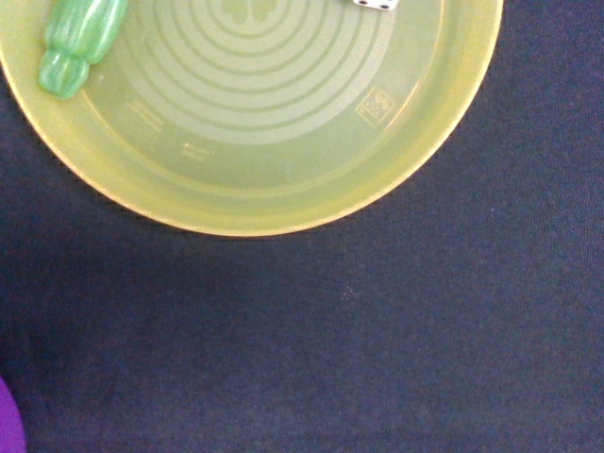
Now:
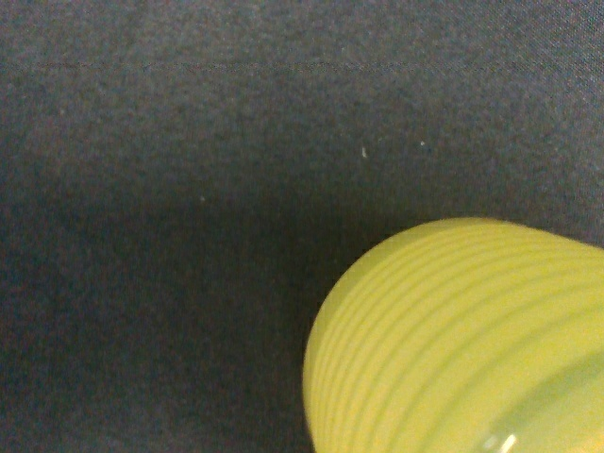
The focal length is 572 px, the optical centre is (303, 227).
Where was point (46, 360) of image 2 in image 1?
out of view
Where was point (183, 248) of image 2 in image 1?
out of view
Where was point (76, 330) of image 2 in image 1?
out of view
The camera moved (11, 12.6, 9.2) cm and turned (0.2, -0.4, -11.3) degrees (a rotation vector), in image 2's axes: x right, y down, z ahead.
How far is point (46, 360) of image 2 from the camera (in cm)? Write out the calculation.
Same point in image 1: out of view, so can't triangulate
Estimated depth ≈ 13.5 cm
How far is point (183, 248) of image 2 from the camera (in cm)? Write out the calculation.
Same point in image 1: out of view, so can't triangulate
Estimated depth ≈ 13.4 cm
